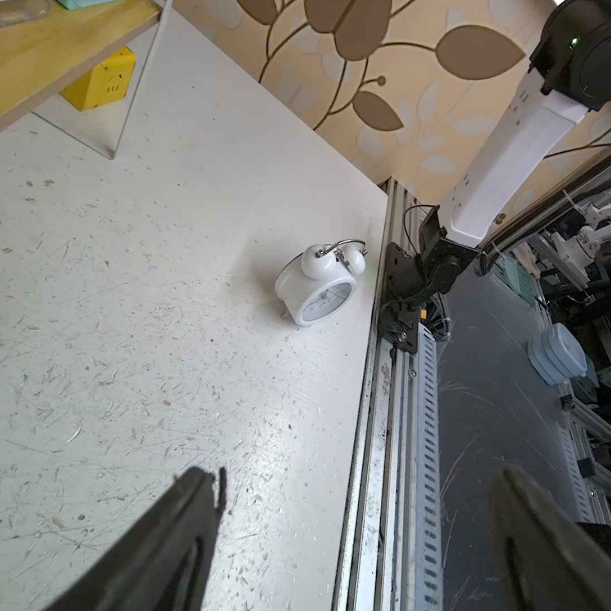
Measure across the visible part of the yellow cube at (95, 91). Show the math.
Actual span: about 7.5 cm
Edge pixels: (75, 106), (134, 64)
Span in the image = sqrt((134 - 75)^2 + (106 - 64)^2) = 72 px
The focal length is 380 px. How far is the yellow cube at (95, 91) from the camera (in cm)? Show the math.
Distance = focal length * actual span / span in the image = 380 * 7.5 / 72 = 39.6 cm
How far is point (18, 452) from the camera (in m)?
0.240
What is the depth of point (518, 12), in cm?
61.4
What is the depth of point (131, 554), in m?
0.065
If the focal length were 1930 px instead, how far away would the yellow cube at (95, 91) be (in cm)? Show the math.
Distance = focal length * actual span / span in the image = 1930 * 7.5 / 72 = 201.0 cm
